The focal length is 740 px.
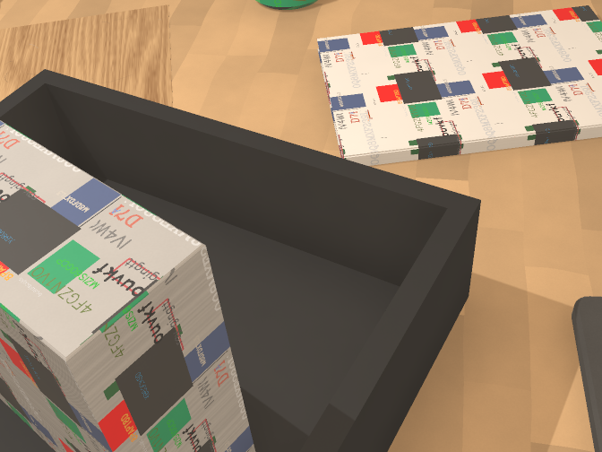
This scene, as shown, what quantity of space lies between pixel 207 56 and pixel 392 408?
384 mm

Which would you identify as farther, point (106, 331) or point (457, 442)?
point (457, 442)

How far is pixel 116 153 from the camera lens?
19.19 inches

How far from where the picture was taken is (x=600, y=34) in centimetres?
58.2

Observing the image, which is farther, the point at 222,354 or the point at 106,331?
the point at 222,354

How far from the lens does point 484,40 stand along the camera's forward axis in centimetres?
58.9

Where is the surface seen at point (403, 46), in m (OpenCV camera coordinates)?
(0.082, -0.144, 0.593)

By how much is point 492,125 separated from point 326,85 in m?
0.136

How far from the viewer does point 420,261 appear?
34.2cm

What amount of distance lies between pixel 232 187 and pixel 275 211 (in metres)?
0.031

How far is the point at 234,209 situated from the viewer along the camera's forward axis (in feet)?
1.509

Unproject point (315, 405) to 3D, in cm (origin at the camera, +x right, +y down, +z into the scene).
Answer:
(0.7, 9.1, 37.5)

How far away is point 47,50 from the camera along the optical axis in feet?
2.138

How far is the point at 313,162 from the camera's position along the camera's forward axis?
39.8cm

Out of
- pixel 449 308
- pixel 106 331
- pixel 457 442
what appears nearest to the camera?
pixel 106 331

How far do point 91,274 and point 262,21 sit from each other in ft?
1.512

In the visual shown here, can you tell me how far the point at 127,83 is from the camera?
0.604 m
